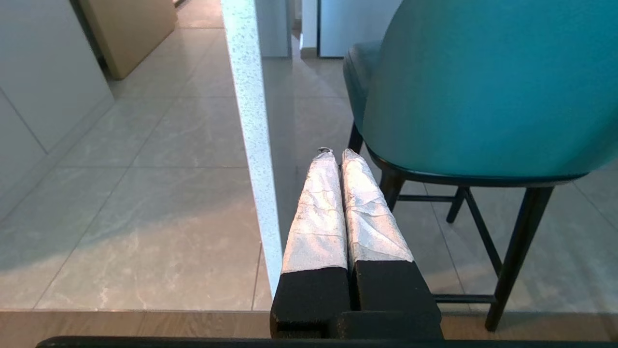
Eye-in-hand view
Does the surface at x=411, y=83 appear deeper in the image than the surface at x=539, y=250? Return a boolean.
False
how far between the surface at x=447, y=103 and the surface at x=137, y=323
I'd say 0.930 m.
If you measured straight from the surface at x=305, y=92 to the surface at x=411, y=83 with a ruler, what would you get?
Roughly 1.525 m.
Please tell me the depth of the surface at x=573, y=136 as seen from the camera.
The surface at x=573, y=136 sits about 0.379 m away.
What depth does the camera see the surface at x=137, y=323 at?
Somewhere near 0.848 m.
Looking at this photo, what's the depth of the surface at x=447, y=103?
Roughly 0.354 m.
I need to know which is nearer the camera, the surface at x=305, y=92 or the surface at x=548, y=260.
Pretty sure it's the surface at x=548, y=260.
